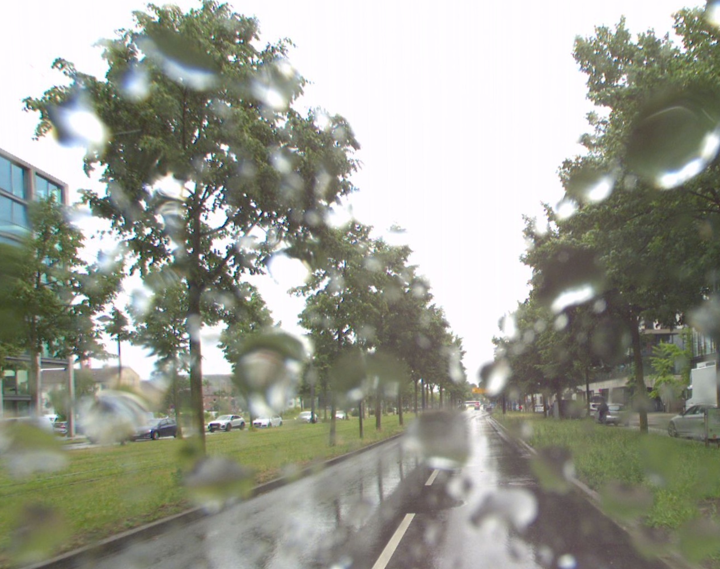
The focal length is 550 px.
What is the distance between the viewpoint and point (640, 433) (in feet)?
60.4

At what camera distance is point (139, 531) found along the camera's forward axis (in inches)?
275

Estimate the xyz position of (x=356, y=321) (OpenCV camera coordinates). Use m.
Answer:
(0.01, 1.34, 20.54)

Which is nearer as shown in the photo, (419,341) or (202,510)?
(202,510)

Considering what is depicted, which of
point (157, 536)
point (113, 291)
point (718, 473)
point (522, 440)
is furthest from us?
point (113, 291)

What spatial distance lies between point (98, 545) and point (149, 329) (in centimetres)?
2803

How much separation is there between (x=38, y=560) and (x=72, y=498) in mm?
5607

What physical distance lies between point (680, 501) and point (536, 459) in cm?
1311

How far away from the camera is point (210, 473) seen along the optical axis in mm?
11138

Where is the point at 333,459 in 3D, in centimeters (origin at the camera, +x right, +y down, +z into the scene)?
(-75, 493, 1575)

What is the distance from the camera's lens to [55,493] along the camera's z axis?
38.0ft

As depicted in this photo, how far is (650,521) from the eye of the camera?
223 inches

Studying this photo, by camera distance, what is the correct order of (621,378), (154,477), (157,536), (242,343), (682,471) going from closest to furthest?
(157,536) → (682,471) → (154,477) → (242,343) → (621,378)

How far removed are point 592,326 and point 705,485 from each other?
12647mm

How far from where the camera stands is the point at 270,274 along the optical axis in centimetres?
1435

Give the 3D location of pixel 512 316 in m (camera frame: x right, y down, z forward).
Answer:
(11.24, 2.12, 39.65)

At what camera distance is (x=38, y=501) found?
35.5 feet

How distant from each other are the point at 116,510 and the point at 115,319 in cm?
2674

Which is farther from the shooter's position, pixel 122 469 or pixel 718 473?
pixel 122 469

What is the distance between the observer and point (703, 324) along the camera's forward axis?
17728 millimetres

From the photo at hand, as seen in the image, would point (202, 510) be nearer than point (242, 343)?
Yes

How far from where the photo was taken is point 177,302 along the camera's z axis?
34158mm

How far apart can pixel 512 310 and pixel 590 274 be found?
88.7 feet
